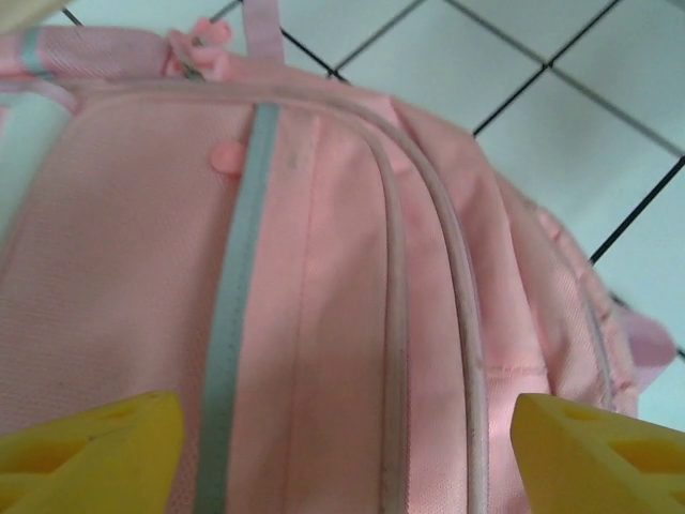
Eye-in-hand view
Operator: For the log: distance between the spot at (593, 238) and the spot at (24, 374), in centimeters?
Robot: 27.2 cm
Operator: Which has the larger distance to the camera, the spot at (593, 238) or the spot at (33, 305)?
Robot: The spot at (593, 238)
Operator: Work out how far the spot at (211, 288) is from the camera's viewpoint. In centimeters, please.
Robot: 14.4 cm
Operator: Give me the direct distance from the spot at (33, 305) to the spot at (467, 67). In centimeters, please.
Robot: 27.4 cm
